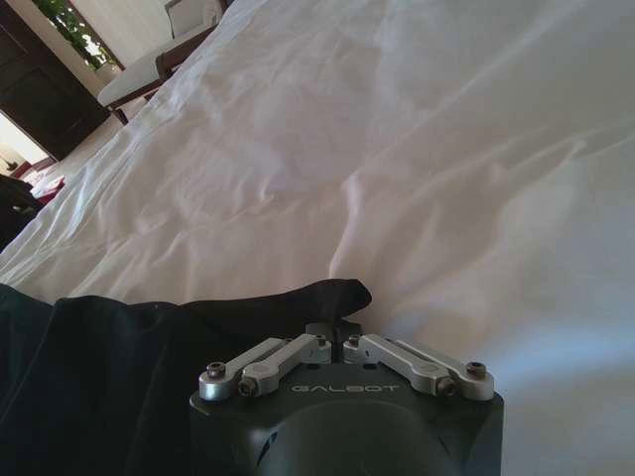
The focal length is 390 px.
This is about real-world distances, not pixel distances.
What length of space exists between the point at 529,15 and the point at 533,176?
0.23m

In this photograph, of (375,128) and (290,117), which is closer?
(375,128)

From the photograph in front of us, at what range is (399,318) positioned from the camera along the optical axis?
203mm

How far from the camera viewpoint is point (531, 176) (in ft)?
0.71

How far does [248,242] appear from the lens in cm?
32.6

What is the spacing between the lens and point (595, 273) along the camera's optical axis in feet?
0.53

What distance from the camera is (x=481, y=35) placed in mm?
368

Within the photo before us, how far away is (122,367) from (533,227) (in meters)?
0.25

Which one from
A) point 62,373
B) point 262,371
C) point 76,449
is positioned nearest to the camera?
point 262,371

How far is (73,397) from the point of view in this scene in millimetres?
248

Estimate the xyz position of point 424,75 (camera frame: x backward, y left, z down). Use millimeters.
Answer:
(-373, -108, -160)

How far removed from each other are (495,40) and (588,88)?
0.13 m

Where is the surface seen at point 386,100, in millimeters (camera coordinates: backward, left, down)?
(-379, -72, -138)

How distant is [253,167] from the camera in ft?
1.34

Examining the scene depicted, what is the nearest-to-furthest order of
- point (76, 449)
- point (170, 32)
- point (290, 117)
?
point (76, 449) → point (290, 117) → point (170, 32)

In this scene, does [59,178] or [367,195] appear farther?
[59,178]

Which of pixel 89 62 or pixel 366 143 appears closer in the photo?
pixel 366 143

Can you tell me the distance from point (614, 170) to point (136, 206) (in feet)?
1.55

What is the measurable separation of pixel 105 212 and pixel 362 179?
1.212 ft

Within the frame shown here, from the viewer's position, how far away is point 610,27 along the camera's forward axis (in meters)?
0.28

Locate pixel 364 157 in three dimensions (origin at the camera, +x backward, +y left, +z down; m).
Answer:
(-0.335, -0.045, -0.073)

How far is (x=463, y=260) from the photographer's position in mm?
204

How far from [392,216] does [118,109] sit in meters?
4.10
